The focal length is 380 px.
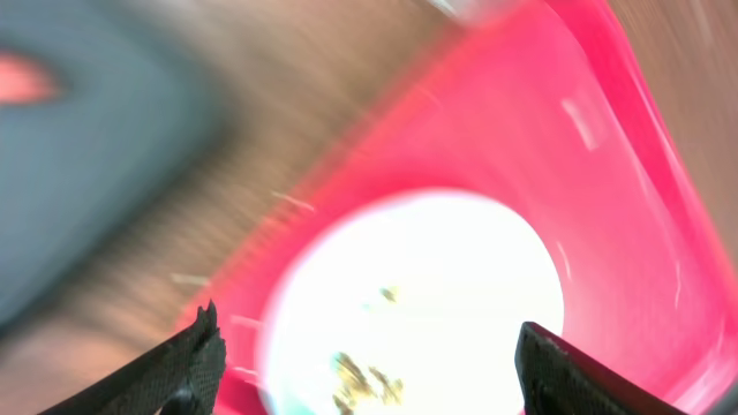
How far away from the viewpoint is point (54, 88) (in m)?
0.15

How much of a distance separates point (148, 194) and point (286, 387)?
0.14m

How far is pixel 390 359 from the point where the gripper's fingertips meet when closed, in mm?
156

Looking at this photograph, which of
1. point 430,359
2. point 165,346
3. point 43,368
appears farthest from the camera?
point 430,359

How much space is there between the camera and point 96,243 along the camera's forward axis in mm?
172

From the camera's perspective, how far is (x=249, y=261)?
195 mm

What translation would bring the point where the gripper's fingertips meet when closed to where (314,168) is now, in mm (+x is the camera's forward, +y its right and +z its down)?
(95, -28, -54)

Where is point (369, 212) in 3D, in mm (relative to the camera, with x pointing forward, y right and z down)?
(206, -1, 2)

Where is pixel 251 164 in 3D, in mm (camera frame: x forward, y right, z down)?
(181, -57, -21)

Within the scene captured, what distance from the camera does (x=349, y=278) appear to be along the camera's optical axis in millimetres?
214

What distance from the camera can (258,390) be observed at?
0.723 ft

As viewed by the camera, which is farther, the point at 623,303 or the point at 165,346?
the point at 623,303

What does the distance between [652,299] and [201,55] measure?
367 mm

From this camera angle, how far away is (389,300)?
225 millimetres

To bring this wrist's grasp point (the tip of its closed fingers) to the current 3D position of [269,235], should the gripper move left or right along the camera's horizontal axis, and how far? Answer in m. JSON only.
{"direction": "left", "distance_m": 0.051}

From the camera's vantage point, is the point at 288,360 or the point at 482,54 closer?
the point at 482,54

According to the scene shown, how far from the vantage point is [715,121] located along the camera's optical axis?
10.56 inches

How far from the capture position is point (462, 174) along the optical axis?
21.6 cm

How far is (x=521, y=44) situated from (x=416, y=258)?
0.436 ft

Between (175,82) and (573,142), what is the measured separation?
0.22 m

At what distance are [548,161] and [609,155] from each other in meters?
0.05

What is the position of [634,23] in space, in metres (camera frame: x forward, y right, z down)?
(0.224, 0.160, -0.112)

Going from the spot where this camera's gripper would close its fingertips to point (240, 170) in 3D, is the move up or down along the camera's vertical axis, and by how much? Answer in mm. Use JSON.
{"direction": "up", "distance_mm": 52}

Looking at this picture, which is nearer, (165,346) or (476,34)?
(165,346)

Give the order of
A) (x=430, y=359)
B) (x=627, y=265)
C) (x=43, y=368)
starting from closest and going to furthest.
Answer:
(x=43, y=368), (x=430, y=359), (x=627, y=265)

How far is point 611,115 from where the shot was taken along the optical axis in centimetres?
23.6

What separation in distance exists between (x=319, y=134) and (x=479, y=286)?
0.14 metres
